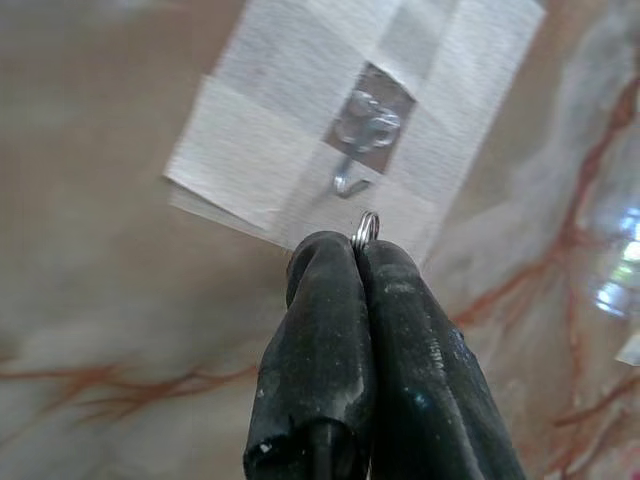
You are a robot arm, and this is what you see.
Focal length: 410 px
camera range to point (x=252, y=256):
4.9 inches
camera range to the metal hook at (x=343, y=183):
5.0 inches
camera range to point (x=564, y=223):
7.3 inches
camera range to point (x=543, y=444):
10.4 inches
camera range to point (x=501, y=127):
5.7 inches
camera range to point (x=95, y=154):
3.7 inches
